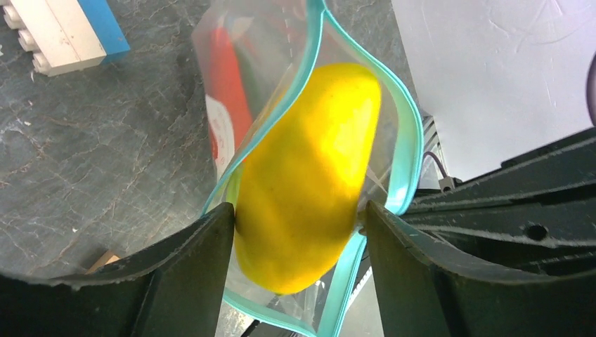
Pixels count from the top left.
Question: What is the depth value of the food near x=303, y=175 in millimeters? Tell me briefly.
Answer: I'd estimate 129 mm.

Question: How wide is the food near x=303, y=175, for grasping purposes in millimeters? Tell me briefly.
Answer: It's about 54 mm across.

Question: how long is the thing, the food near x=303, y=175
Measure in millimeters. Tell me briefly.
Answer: It's 105 mm long.

